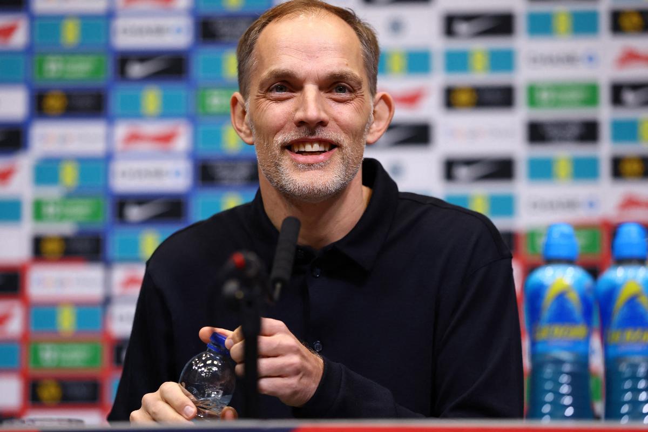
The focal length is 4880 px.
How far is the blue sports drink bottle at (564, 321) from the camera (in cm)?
499.7
